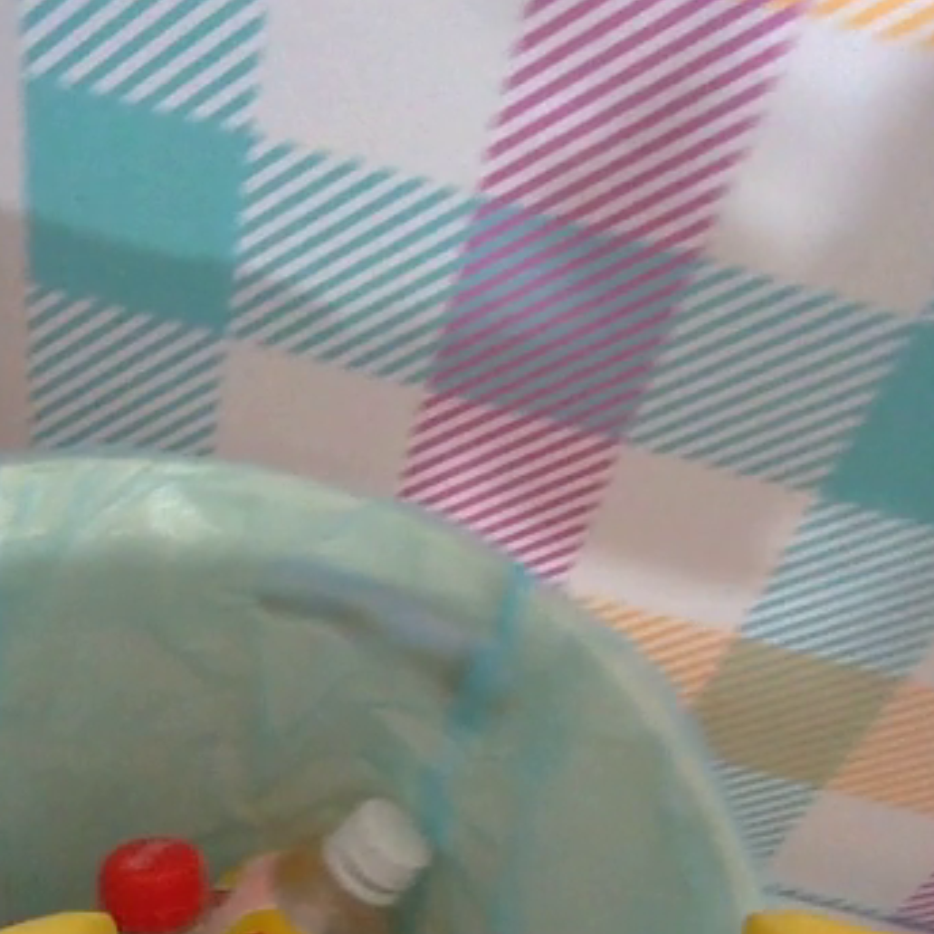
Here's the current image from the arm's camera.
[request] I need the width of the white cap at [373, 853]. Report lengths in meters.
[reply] about 0.031m
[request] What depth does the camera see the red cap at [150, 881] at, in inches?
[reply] about 11.8in
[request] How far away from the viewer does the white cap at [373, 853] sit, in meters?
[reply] about 0.351m
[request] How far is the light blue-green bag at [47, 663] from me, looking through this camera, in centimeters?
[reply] about 32.8cm
